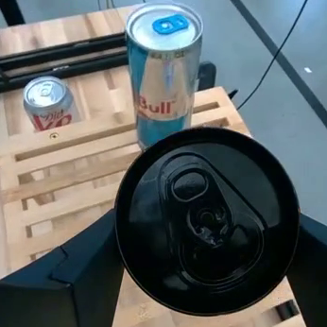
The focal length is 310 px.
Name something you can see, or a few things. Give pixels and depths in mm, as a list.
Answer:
- Red Bull can (163, 75): 213 mm
- black-topped can (206, 219): 91 mm

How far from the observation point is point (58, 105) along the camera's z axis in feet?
1.331

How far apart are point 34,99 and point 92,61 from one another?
0.224 m

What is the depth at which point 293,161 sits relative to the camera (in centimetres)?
148.4

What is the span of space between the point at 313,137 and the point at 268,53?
0.662 m

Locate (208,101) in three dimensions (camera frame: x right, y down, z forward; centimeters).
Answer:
(5.2, -7.2, 35.4)

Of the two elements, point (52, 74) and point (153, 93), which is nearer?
point (153, 93)

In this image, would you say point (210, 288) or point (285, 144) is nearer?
point (210, 288)

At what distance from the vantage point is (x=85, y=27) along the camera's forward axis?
0.661 m

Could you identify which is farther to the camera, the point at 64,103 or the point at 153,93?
the point at 64,103

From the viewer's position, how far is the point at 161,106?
237 millimetres

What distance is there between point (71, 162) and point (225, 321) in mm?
202

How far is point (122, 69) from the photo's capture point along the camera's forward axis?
606 mm

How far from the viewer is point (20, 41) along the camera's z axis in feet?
2.073

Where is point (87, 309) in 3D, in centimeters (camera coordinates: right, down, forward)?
(-1.7, 3.3, 6.8)

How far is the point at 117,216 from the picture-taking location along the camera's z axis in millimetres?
92

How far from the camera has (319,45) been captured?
1.950 m
